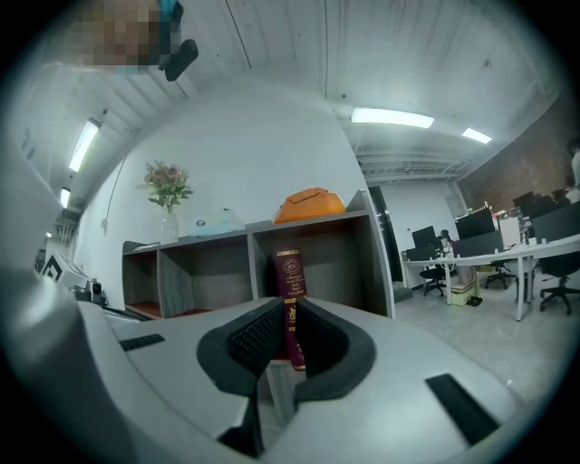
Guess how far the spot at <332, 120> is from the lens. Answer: It's about 49.1 centimetres away.
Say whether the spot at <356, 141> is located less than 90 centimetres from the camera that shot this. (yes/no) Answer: no
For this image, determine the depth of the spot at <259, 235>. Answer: 28.8 centimetres or so.
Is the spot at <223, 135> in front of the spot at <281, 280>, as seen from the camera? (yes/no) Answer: no
